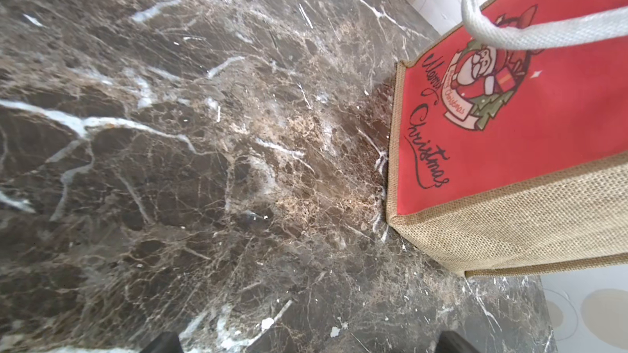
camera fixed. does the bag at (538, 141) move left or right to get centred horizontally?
Left.
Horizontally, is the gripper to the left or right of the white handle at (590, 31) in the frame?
Left.
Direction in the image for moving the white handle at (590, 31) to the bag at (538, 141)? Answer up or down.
Down.
